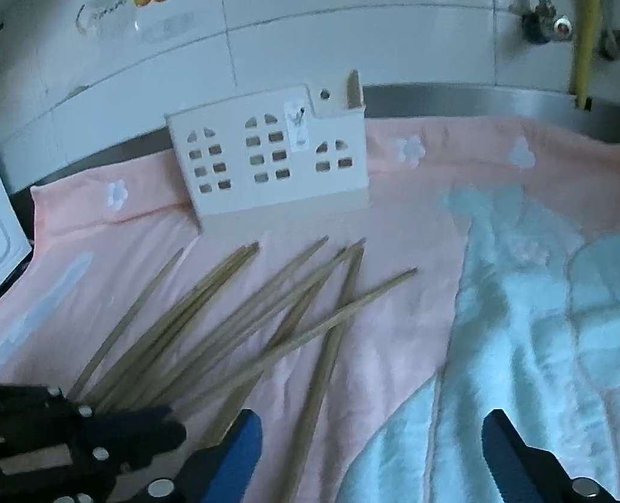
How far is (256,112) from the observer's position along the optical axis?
1.079 feet

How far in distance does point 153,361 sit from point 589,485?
10.42 inches

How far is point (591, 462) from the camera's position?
4.62 inches

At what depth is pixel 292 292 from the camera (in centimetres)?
27.6

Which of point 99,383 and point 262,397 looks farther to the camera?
point 99,383

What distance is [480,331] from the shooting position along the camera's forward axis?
0.200 m

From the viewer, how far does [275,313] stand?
0.261 meters

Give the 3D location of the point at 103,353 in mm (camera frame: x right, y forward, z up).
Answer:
(-175, 263, -74)

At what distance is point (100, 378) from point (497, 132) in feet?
1.605

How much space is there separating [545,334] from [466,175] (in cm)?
28.0

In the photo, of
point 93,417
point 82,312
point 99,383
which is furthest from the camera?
point 82,312

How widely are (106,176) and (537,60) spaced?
62.0 cm

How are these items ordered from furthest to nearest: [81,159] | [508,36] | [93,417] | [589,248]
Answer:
[81,159] → [508,36] → [589,248] → [93,417]

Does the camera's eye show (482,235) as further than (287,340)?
Yes

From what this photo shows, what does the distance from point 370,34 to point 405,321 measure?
0.361 meters

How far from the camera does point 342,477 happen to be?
0.149 meters

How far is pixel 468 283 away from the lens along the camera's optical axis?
0.251 meters

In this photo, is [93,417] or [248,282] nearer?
[93,417]

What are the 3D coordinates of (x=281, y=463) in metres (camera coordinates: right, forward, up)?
(-0.017, 0.162, -0.104)

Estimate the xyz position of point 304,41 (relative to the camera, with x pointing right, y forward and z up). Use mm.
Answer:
(-17, 413, 268)

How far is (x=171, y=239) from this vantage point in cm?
41.6

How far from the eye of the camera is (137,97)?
0.467 metres

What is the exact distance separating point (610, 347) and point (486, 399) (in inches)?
4.06
